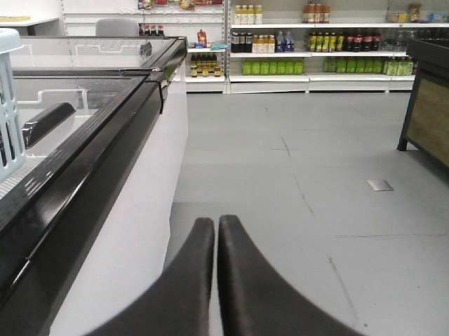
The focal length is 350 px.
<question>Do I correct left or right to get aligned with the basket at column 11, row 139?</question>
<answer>Left.</answer>
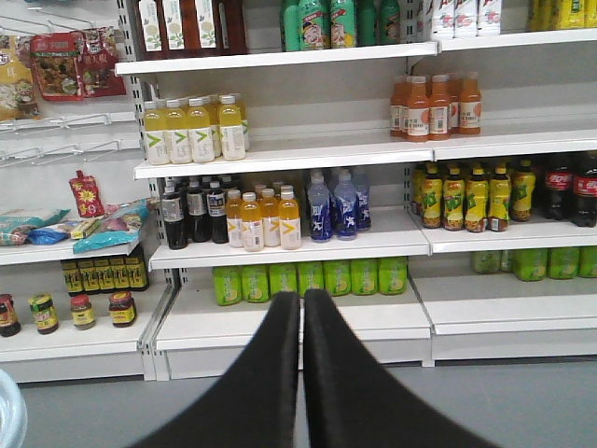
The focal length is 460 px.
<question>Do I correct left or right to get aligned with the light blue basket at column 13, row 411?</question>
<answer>Left.</answer>
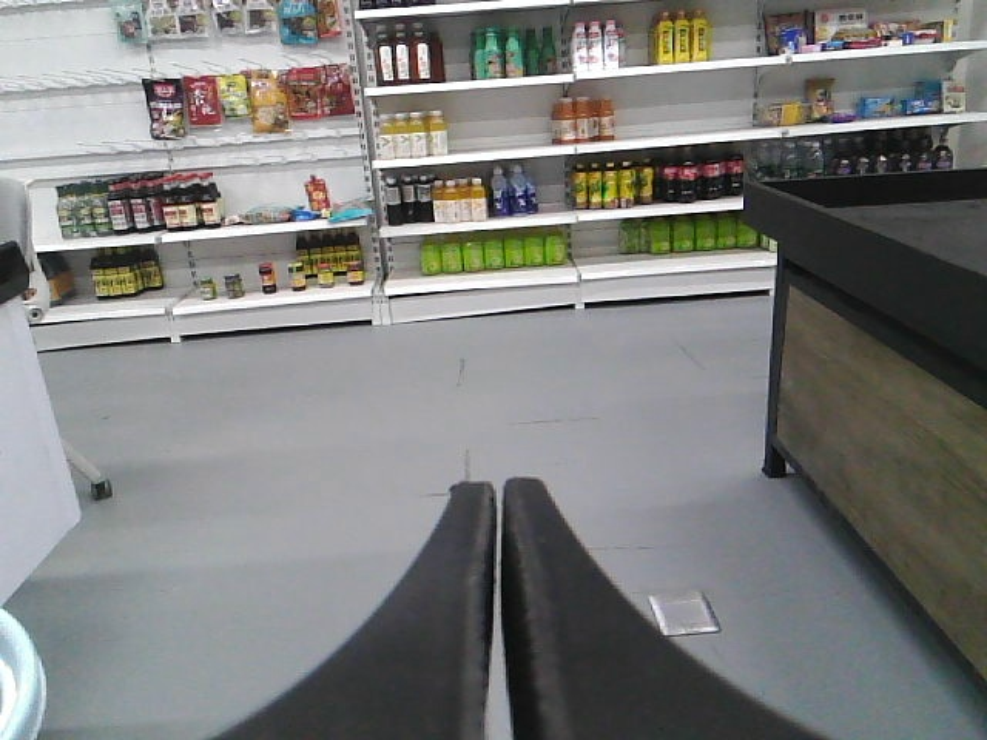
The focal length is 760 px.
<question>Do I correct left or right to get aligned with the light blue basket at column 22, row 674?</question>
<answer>Left.</answer>
